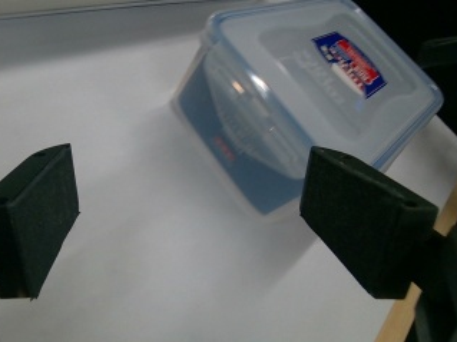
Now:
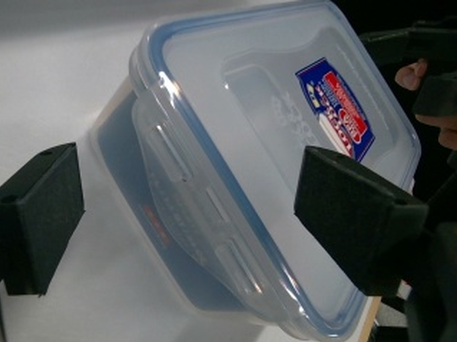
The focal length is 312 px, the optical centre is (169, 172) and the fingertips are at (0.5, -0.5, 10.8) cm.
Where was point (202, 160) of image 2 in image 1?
[250, 81]
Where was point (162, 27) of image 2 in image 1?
[217, 15]
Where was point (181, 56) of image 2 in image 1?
[231, 30]
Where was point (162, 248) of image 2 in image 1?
[229, 166]
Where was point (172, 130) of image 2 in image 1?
[230, 68]
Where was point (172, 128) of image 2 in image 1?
[229, 66]
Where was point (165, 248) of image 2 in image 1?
[231, 165]
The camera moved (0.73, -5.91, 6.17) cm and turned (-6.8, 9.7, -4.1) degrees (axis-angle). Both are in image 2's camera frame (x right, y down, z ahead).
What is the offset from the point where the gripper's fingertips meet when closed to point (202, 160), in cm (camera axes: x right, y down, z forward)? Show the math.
Same point in image 1: (250, 81)
Lens distortion: small
Corrected for the turn = (250, 81) rotated by (6.8, -9.7, 4.1) degrees = (205, 47)
Disparity in y = 47 − 160 = -113 px
Pixels from centre = 47 − 172 = -125 px
Depth = (focal length × move down − pixels from centre × move ahead) ÷ disparity = (312 × (-5.91) − (-125) × 6.17) ÷ (-113) = (-1843.92 − (-771.25)) ÷ (-113) = -1072.67 ÷ (-113) = 9.5 cm
Right of the camera = (x − centre x) × depth ÷ focal length = (202 − 169) × 9.5 ÷ 312 = 1.0 cm
Down from the camera = (y − centre y) × depth ÷ focal length = (160 − 172) × 9.5 ÷ 312 = -0.4 cm
Offset = (right, down, depth) − fingertips = (1.0, -0.4, 9.5) − (0.5, -0.5, 10.8) = (0.5, 0.1, -1.3) cm
If I closed now, would that point be between the fingertips? yes
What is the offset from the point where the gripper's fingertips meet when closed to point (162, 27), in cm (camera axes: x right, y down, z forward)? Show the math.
Same point in image 1: (217, 15)
Lens distortion: small
Corrected for the turn = (217, 15) rotated by (6.8, -9.7, 4.1) degrees = (178, -29)
Disparity in y = -29 − 27 = -56 px
Pixels from centre = -29 − 172 = -201 px
Depth = (focal length × move down − pixels from centre × move ahead) ÷ disparity = (312 × (-5.91) − (-201) × 6.17) ÷ (-56) = (-1843.92 − (-1240.17)) ÷ (-56) = -603.75 ÷ (-56) = 10.8 cm
Right of the camera = (x − centre x) × depth ÷ focal length = (162 − 169) × 10.8 ÷ 312 = -0.2 cm
Down from the camera = (y − centre y) × depth ÷ focal length = (27 − 172) × 10.8 ÷ 312 = -5.0 cm
Offset = (right, down, depth) − fingertips = (-0.2, -5.0, 10.8) − (0.5, -0.5, 10.8) = (-0.7, -4.5, 0.0) cm
If I closed now, would that point be between the fingertips? no
